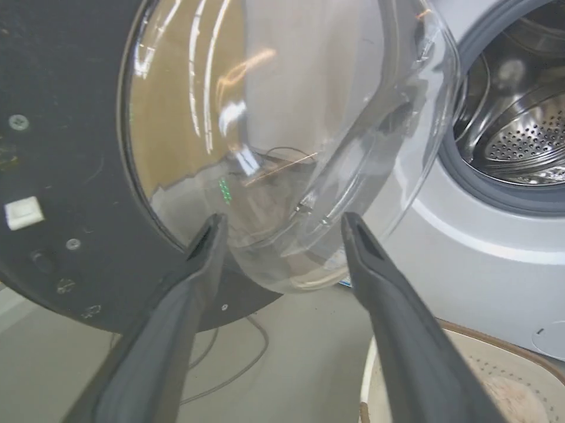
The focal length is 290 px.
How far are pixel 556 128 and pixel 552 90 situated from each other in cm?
8.8

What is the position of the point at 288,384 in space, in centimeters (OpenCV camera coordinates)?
(1.0, 32.9, 54.8)

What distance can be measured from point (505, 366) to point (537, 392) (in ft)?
0.174

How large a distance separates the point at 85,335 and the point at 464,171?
0.812m

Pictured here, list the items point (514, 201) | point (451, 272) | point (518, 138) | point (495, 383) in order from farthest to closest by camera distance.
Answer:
1. point (518, 138)
2. point (451, 272)
3. point (514, 201)
4. point (495, 383)

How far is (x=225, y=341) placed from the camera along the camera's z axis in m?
0.625

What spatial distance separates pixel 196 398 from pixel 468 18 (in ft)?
2.451

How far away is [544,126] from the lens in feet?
2.079

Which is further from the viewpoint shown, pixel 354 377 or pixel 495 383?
pixel 354 377

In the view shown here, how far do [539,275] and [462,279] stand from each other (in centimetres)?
12.2

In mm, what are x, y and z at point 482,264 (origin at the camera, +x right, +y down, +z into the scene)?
(365, 97, 509)

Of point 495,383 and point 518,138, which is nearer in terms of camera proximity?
point 495,383

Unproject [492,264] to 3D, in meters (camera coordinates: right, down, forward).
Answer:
(0.377, 0.095, 0.501)

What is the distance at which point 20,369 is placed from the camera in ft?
1.801

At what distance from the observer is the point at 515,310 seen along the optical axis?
0.529 metres

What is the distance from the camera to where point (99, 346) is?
60.3cm

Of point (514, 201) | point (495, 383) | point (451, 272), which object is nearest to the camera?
point (495, 383)

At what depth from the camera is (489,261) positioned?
0.500 meters

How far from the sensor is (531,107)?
0.638 m

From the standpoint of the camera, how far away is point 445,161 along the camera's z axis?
1.520 feet

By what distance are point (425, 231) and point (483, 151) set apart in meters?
0.399

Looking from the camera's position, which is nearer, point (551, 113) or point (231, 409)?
point (231, 409)

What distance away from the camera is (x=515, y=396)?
333mm
